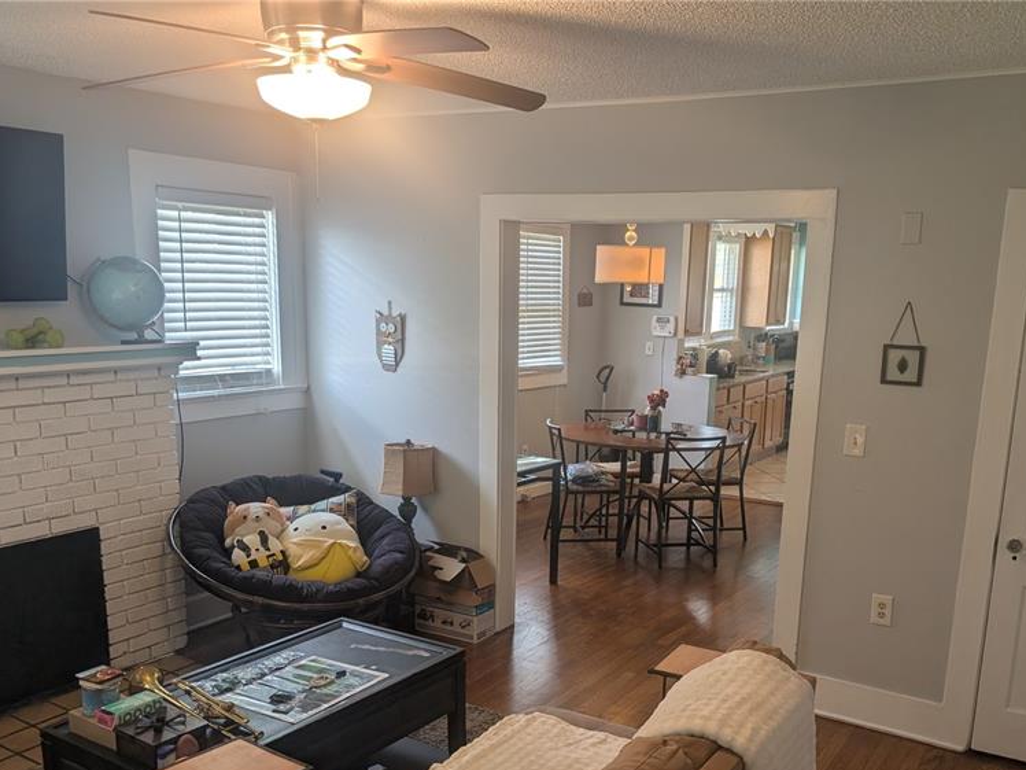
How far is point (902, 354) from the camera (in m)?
3.602
